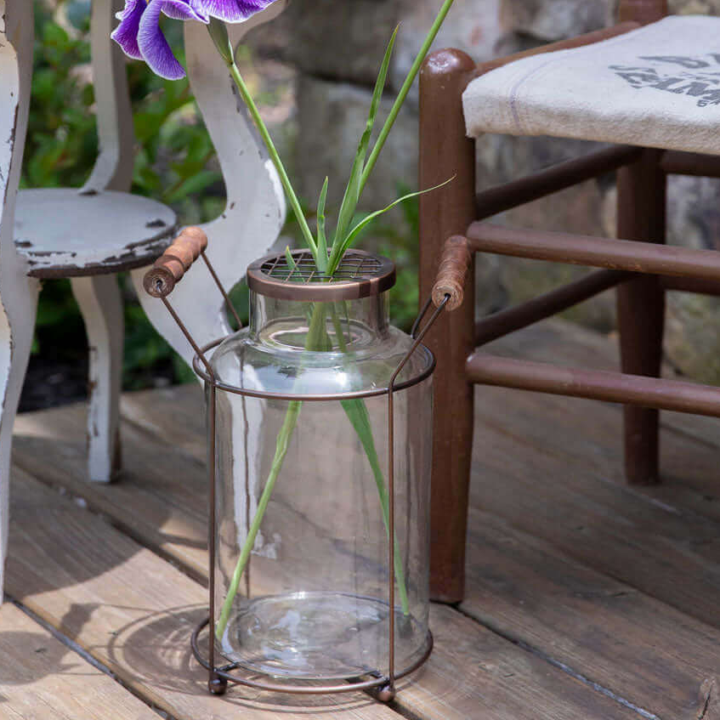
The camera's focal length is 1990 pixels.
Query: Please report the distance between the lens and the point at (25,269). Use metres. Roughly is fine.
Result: 1.6 m
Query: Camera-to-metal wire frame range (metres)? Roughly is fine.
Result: 1.5 m
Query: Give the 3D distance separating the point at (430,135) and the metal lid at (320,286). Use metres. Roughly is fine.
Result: 0.2 m
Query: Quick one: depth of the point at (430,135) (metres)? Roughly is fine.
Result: 1.6 m
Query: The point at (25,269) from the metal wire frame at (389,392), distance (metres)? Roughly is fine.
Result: 0.4 m
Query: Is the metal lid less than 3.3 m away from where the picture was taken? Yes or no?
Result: yes
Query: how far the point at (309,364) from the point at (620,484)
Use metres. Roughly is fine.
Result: 0.5 m
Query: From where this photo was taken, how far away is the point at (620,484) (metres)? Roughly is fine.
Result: 1.9 m
